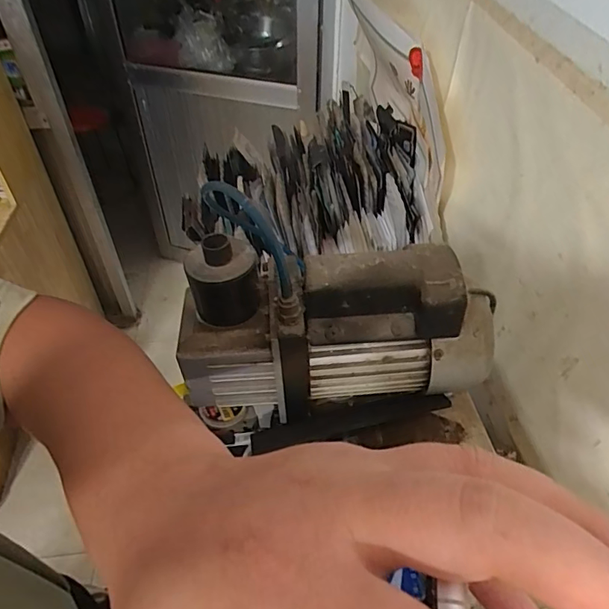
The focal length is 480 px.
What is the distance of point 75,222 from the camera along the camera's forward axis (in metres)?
1.589

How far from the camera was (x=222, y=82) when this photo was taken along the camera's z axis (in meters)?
1.533

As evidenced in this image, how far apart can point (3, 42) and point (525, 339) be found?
1384mm

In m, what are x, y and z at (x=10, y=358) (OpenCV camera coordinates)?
(-0.167, 0.031, 0.271)

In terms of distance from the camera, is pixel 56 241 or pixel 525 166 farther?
pixel 56 241

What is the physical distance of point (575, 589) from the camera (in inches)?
3.99

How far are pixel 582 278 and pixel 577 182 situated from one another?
81 millimetres

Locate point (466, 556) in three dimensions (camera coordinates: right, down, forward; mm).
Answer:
(37, 57, 108)

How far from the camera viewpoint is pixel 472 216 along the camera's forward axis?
1.987ft

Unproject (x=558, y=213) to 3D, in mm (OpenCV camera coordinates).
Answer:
(229, -82, 431)

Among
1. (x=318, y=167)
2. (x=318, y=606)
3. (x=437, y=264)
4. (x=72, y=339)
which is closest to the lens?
(x=318, y=606)

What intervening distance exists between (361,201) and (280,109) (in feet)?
2.948

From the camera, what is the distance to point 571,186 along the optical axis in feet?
1.351

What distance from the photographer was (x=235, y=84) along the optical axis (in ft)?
4.986

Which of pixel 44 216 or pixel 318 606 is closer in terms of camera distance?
pixel 318 606

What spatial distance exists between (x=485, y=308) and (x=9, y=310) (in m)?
0.357

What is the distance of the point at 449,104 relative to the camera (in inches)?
25.64

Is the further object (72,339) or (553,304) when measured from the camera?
(553,304)

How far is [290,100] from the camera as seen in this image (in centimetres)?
152.8

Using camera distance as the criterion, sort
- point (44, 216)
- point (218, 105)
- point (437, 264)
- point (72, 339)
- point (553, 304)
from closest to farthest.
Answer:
1. point (72, 339)
2. point (437, 264)
3. point (553, 304)
4. point (44, 216)
5. point (218, 105)

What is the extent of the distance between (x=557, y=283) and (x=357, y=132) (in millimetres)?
546

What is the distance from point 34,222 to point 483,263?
4.293ft

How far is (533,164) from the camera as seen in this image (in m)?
0.466
